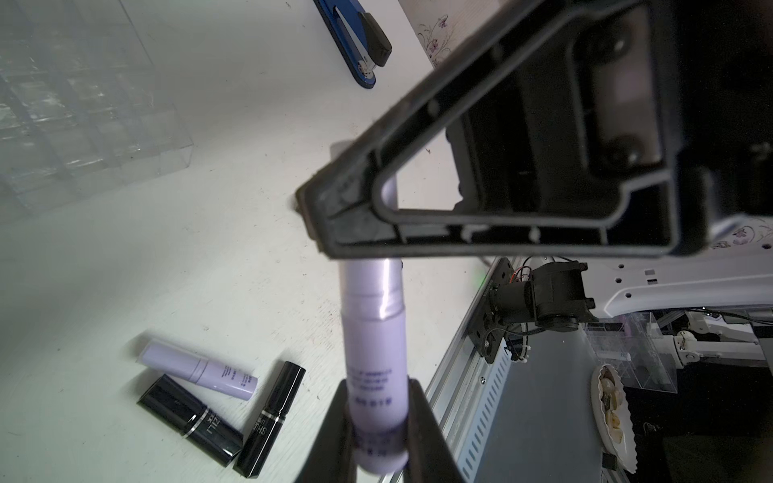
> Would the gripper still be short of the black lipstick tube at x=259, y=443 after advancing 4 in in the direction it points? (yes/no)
no
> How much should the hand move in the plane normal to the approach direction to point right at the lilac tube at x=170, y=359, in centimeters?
left 14.9 and down 7.0
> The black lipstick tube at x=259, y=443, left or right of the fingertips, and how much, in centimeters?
left 9.3
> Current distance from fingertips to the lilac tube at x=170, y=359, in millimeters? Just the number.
180
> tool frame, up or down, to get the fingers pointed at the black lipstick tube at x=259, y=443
down
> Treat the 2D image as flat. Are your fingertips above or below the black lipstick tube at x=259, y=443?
above
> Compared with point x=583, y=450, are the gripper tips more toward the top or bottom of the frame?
top
